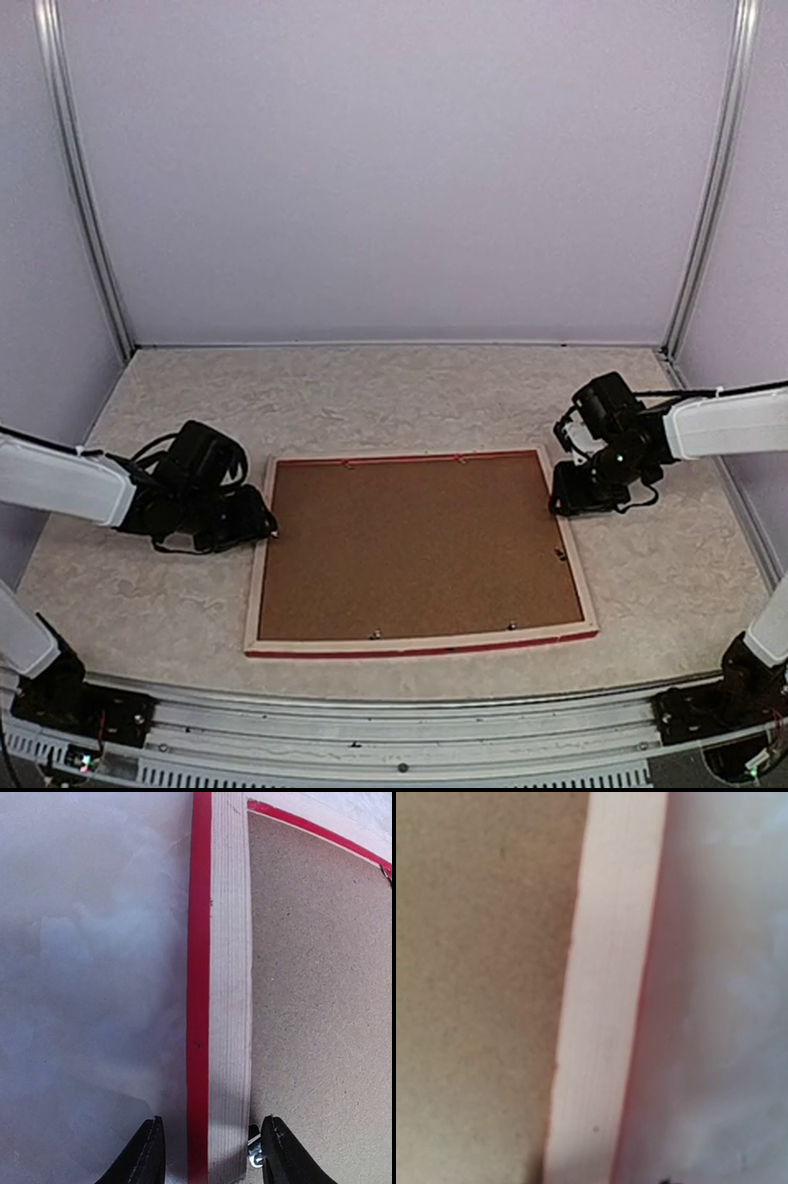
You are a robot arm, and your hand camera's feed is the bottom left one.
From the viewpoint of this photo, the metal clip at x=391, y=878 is 14.4 centimeters away.
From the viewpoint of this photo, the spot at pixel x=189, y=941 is 10.1 centimeters away.
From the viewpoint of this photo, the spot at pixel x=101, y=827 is 9.1 centimeters away.
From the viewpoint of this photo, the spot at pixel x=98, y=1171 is 8.7 centimeters away.
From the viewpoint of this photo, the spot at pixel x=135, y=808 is 9.6 centimeters away.
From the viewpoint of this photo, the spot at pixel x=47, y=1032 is 8.4 centimeters away.
